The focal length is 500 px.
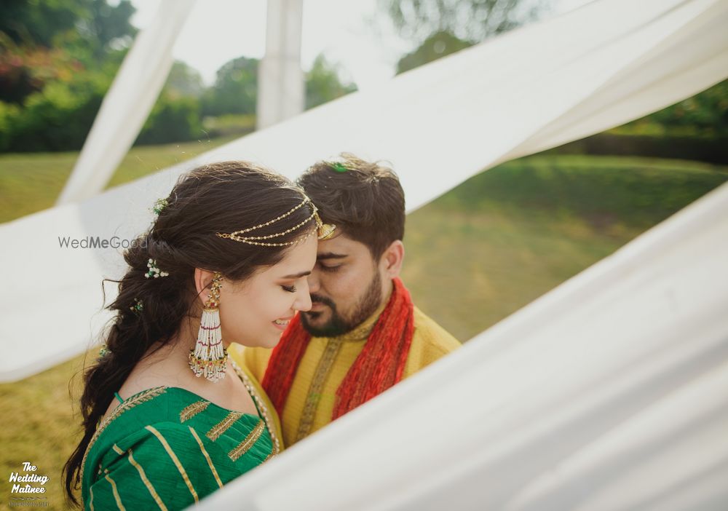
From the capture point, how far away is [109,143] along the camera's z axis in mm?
2738

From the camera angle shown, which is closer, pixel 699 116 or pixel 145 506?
pixel 145 506

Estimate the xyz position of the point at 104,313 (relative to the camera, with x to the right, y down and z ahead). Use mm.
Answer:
(-1054, 235, 2039)

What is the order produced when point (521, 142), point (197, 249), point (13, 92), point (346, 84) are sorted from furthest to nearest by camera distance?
point (346, 84), point (13, 92), point (521, 142), point (197, 249)

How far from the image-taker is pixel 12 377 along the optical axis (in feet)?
6.45

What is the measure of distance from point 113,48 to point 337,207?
62.7 feet

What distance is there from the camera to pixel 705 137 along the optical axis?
10.3 metres

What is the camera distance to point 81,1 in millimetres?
16391

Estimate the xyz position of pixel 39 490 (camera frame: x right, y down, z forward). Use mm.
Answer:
(-1417, 1029, 2193)

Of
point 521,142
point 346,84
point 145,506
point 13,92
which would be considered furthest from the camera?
point 346,84

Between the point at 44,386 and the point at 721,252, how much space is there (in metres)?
3.68

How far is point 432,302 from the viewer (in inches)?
227

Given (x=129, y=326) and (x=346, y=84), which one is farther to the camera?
(x=346, y=84)

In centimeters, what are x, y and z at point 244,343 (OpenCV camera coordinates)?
(-36, 27, 151)

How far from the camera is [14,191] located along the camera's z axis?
273 inches

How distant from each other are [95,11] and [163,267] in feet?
69.9

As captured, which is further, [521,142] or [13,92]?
[13,92]

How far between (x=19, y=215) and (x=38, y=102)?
179 inches

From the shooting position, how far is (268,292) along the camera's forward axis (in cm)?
142

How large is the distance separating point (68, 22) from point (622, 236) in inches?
602

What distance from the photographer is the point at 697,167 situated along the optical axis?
1038 cm

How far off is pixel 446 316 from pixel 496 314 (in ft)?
1.85

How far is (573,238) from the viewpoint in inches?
352
